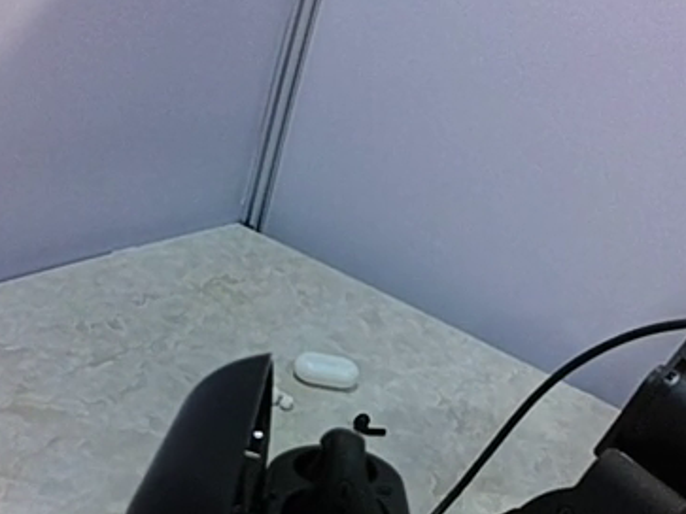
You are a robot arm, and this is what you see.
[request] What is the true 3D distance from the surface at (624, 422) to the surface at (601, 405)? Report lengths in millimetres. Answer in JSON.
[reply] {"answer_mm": 557}
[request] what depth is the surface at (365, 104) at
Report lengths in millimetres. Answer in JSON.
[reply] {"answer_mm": 957}
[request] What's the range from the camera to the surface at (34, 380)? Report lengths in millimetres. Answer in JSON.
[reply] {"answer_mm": 516}
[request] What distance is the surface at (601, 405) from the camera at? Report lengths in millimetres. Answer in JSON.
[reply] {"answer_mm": 770}
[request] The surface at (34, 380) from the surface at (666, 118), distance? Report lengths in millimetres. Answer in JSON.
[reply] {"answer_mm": 776}
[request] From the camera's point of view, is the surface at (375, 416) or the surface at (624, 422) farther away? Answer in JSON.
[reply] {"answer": "surface at (375, 416)"}
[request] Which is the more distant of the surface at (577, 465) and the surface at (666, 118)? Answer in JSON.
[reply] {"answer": "surface at (666, 118)"}
